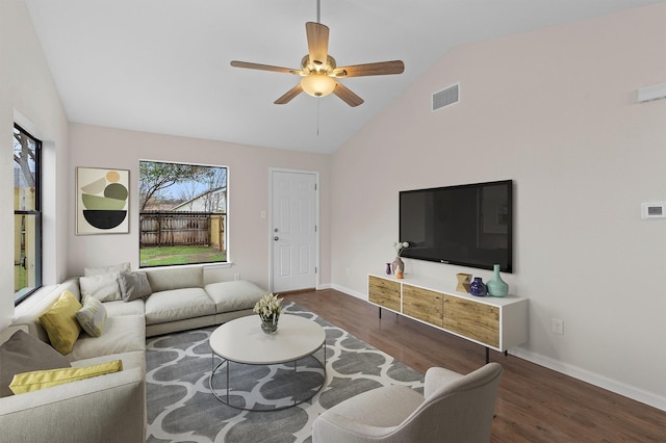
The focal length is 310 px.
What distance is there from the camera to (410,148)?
4.08 meters

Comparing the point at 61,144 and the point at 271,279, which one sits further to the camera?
the point at 271,279

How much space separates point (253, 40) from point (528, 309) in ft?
11.7

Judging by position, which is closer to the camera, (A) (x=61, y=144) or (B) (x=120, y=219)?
(A) (x=61, y=144)

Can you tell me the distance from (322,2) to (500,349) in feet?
10.7

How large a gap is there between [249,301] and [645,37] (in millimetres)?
4267

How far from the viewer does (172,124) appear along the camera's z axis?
4.08 meters

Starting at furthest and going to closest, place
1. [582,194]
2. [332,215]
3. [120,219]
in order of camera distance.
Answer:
[332,215] → [120,219] → [582,194]

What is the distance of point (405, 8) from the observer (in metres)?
2.67

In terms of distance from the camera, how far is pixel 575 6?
2.38 m

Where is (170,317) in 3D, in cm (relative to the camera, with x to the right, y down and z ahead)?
(-175, 103, 332)

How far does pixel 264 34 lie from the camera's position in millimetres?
2863

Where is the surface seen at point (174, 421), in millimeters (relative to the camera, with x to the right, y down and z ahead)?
(-1023, 1292, 1998)

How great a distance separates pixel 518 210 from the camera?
9.61ft

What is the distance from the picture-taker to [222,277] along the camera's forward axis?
4.69 m

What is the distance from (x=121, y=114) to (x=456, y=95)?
3967mm

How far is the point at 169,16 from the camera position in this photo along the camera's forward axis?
256 centimetres

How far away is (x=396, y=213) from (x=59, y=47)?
3916mm

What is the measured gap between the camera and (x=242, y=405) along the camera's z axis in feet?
7.16

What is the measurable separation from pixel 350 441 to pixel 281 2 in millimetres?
2993

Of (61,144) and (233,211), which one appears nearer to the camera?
(61,144)

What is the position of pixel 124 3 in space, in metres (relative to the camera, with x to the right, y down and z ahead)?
(-1.62, -1.69, 2.41)

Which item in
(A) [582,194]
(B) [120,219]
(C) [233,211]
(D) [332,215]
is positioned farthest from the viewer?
(D) [332,215]
